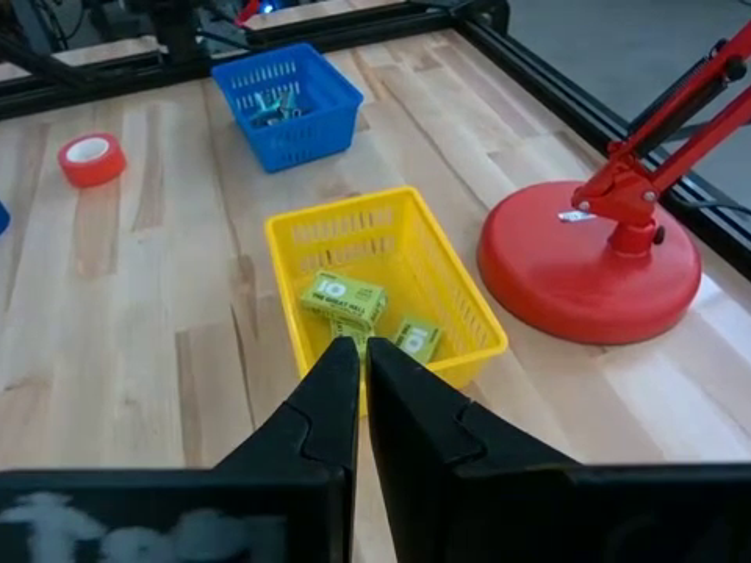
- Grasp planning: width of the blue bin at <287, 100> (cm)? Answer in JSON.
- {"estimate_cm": 11.6}
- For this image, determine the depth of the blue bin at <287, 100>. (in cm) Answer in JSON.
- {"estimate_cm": 55.8}
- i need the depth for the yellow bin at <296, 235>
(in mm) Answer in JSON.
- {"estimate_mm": 363}
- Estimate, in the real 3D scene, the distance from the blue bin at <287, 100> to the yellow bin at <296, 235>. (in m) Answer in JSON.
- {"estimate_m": 0.257}
